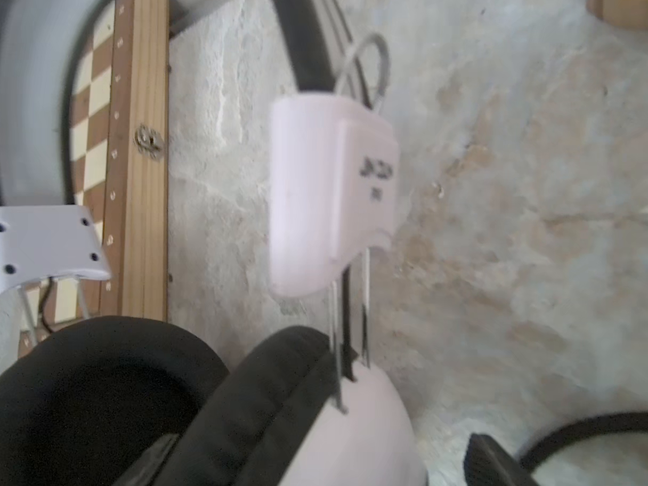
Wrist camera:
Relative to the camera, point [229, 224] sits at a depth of 20 cm.
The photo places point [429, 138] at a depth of 15 cm.
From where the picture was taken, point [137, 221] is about 21 cm away.
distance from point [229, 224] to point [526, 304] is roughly 15 cm
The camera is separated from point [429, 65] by 16 cm.
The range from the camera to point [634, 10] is 12 cm.
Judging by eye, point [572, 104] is 13 cm from the camera.
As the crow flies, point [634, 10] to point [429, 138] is 7 cm.
